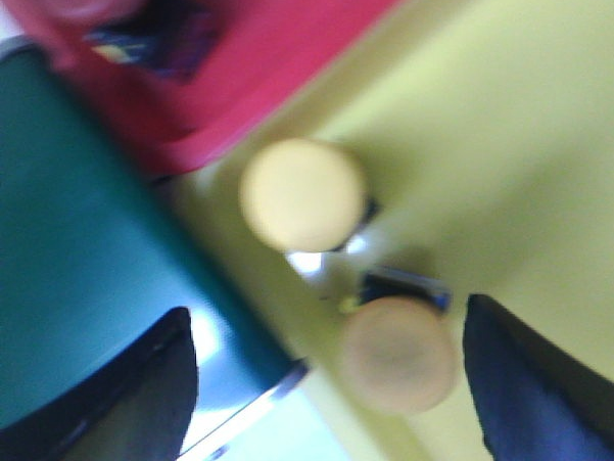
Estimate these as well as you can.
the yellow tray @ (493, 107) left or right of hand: Right
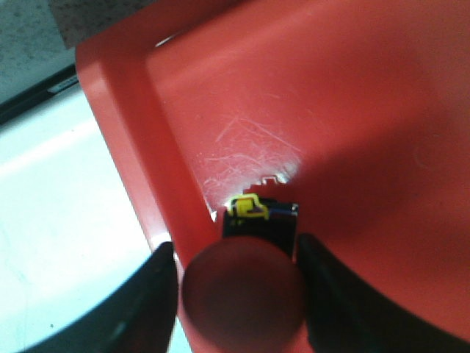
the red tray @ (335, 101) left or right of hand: Right
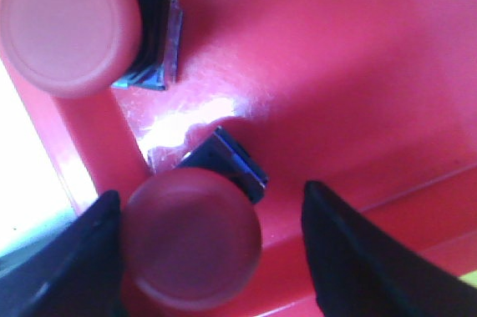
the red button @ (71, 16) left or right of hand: Left
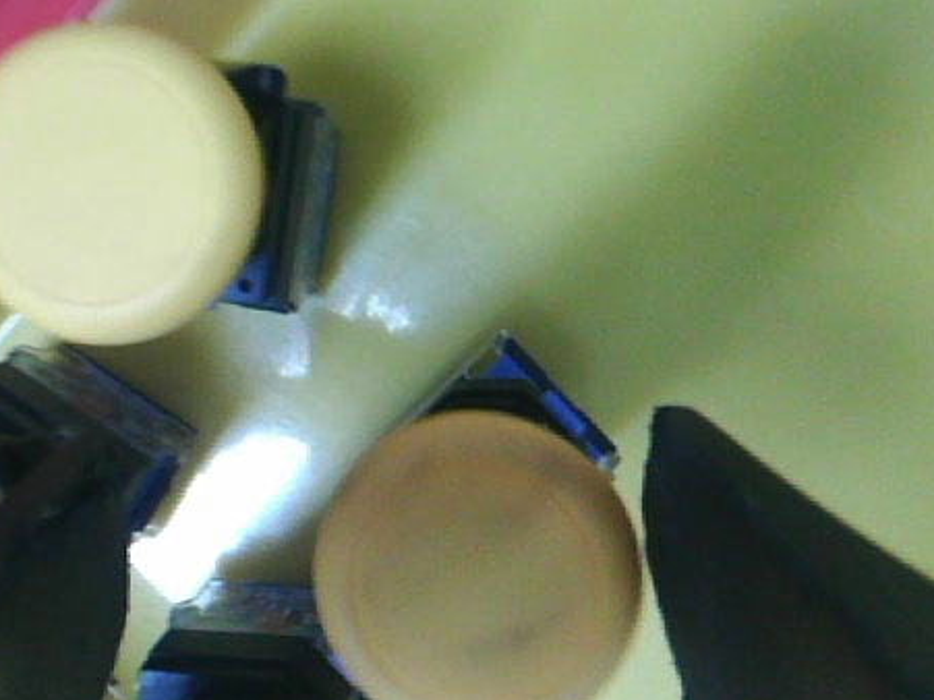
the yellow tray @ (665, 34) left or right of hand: Right
